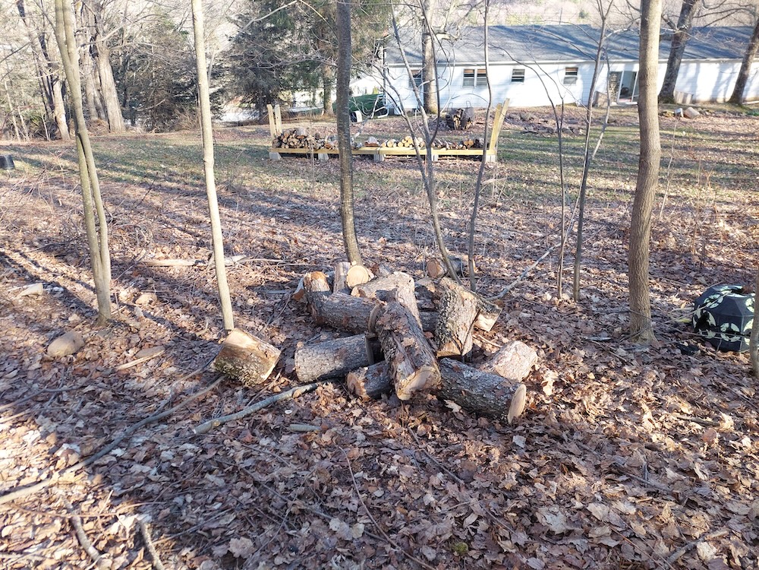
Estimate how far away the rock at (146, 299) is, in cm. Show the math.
Endpoints: (135, 300), (155, 298)
Real span ≈ 15.0 cm
Span in the image = √((155 − 135)² + (300 − 298)²) = 20 px
Focal length ≈ 530 px
Distance = focal length × real span / span in the image = 530 × 15.0 / 20 = 397.5 cm
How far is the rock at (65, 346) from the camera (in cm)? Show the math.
Endpoints: (47, 354), (83, 337)
Real span ≈ 23.7 cm
Span in the image = √((83 − 47)² + (354 − 337)²) = 40 px
Distance = focal length × real span / span in the image = 530 × 23.7 / 40 = 314.0 cm
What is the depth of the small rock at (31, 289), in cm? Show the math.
Endpoints: (19, 292), (43, 291)
Real span ≈ 18.3 cm
Span in the image = √((43 − 19)² + (292 − 291)²) = 24 px
Distance = focal length × real span / span in the image = 530 × 18.3 / 24 = 404.1 cm
